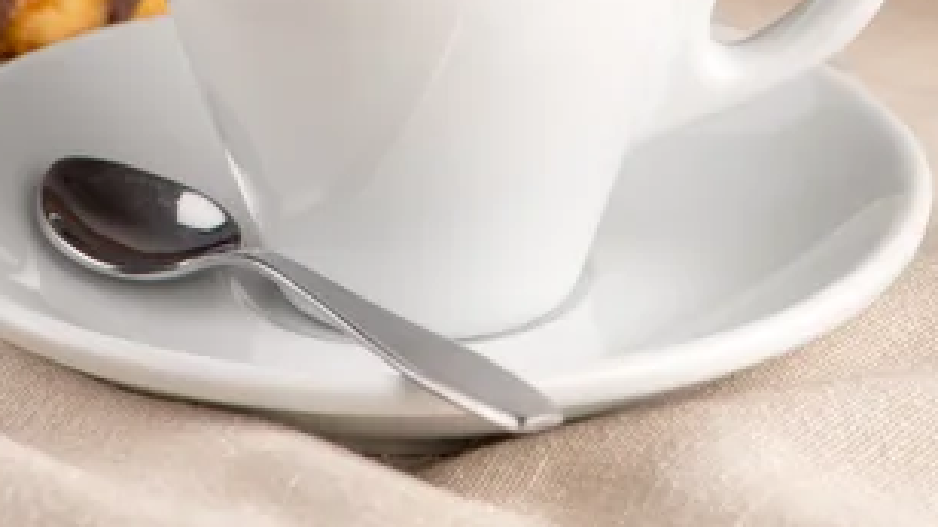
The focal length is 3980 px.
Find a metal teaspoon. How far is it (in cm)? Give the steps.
Pixel: (208, 236)
Edges: (44, 175), (561, 418)
Size in pixels = √((561 − 44)² + (418 − 175)²) = 571 px
True size ≈ 6.6 cm
Distance from the camera = focal length × true size / size in pixels = 3980 × 6.6 / 571 = 46.0 cm
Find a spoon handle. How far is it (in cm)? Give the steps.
Pixel: (415, 348)
Edges: (223, 254), (552, 427)
Size in pixels = √((552 − 223)² + (427 − 254)²) = 372 px
True size ≈ 3.9 cm
Distance from the camera = focal length × true size / size in pixels = 3980 × 3.9 / 372 = 41.7 cm
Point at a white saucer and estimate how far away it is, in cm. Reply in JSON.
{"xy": [622, 339], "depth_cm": 44.6}
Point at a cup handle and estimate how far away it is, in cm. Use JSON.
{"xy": [820, 7], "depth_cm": 46.7}
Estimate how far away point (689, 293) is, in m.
0.46
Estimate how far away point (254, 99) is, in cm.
45.2
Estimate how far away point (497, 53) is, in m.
0.44
